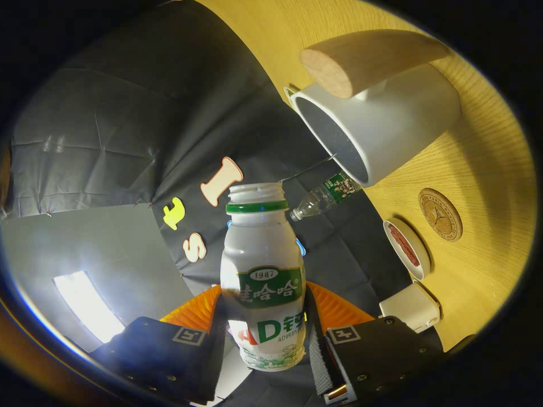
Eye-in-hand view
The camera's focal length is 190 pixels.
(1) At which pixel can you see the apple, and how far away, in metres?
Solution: I can't tell, because I don't see any apple.
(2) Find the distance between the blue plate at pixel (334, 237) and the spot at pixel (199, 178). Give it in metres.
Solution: This photo doesn't show any blue plate.
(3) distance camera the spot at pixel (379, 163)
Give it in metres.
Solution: 0.08 metres.
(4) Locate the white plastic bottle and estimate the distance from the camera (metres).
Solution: (262, 272), 0.09 metres
